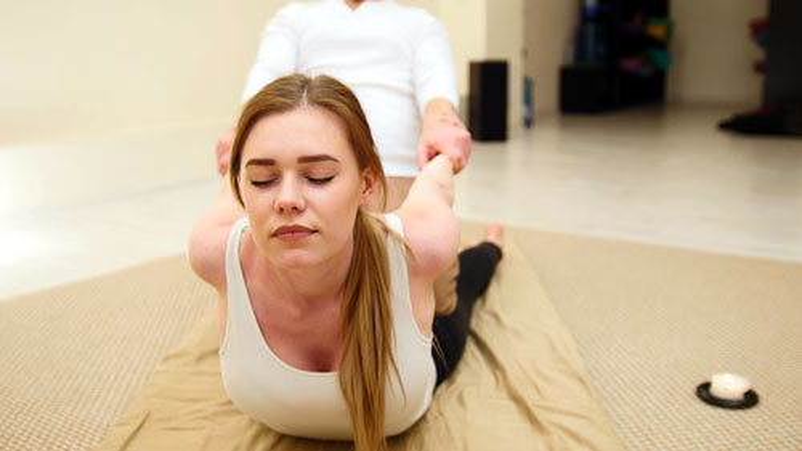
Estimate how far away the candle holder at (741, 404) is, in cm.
143.8
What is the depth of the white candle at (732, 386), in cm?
144.3
